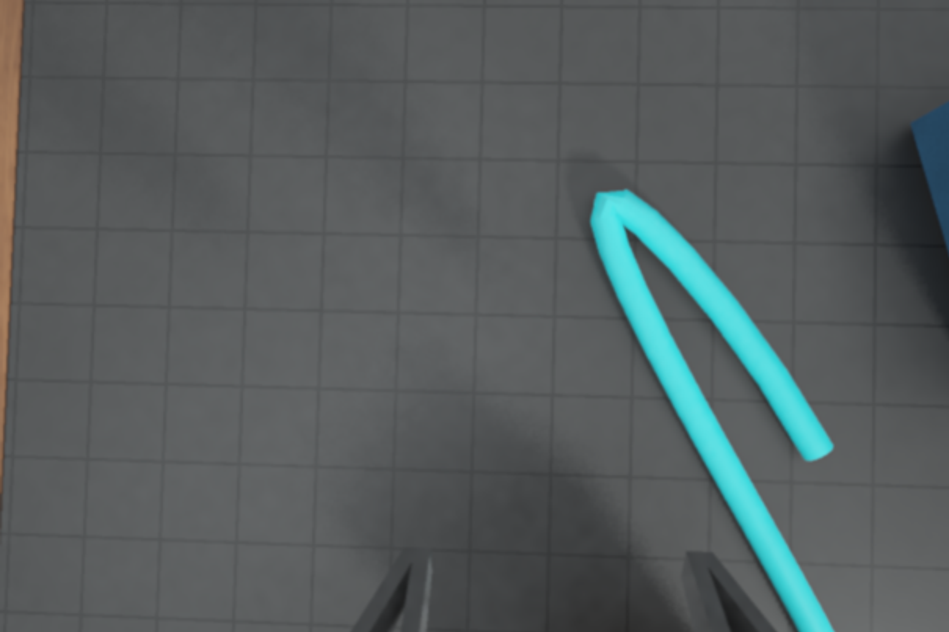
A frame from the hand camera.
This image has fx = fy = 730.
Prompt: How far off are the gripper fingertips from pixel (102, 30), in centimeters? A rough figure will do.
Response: 15 centimeters.

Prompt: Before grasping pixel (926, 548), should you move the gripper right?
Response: Yes.

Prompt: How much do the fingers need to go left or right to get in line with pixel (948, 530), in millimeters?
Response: 82 millimeters right.

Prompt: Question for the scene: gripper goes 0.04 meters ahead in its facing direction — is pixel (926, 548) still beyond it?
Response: No.

